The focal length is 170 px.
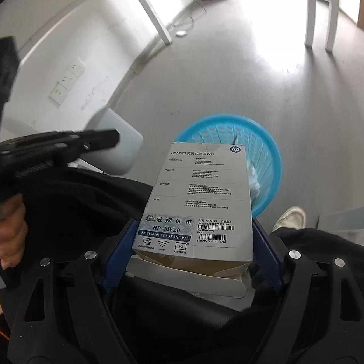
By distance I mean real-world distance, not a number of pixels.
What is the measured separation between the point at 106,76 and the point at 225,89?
0.67m

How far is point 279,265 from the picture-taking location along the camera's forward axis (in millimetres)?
64

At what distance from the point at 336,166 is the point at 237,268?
618 millimetres

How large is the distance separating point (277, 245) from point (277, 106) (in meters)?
0.67

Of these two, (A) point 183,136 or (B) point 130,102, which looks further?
(B) point 130,102

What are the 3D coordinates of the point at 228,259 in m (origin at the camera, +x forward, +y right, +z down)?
(0.085, 0.025, 0.043)

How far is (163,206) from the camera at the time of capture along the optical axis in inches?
4.54

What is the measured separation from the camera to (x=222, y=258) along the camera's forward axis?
0.09 metres

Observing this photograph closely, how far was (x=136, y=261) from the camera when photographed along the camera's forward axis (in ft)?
0.33

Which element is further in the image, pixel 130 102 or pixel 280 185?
pixel 130 102

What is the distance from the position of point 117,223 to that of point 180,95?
2.332ft

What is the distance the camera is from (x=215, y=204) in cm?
11.0

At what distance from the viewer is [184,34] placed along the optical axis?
0.93 metres

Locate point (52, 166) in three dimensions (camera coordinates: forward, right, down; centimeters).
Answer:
(6.5, -6.3, -0.7)

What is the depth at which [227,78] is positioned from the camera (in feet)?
2.23

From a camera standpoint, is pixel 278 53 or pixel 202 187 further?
pixel 278 53

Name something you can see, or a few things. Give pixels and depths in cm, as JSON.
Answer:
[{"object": "white HP WiFi box", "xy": [202, 196], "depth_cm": 11.6}]

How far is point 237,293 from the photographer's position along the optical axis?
88 millimetres
